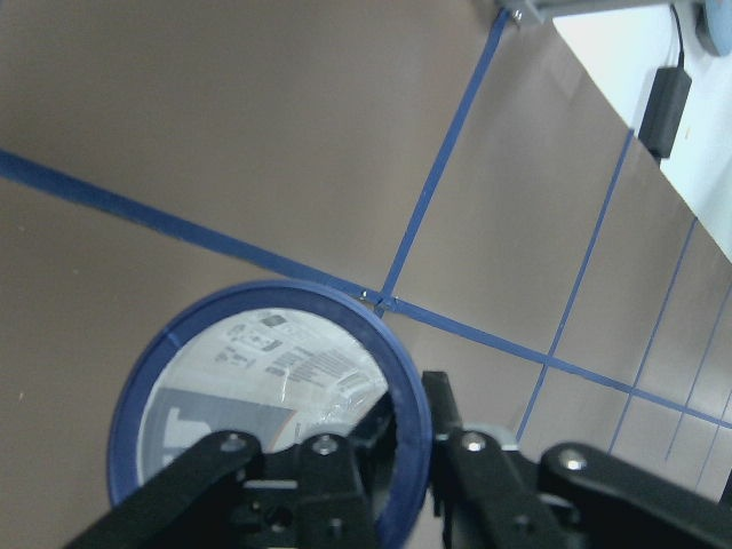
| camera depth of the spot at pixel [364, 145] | 0.309 metres. |
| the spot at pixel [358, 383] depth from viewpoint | 0.208 metres. |
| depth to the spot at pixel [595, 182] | 0.491 metres. |
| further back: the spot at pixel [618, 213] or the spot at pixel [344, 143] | The spot at pixel [618, 213]. |
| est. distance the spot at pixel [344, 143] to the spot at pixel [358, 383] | 0.148 metres. |
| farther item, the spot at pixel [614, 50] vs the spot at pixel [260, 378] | The spot at pixel [614, 50]. |
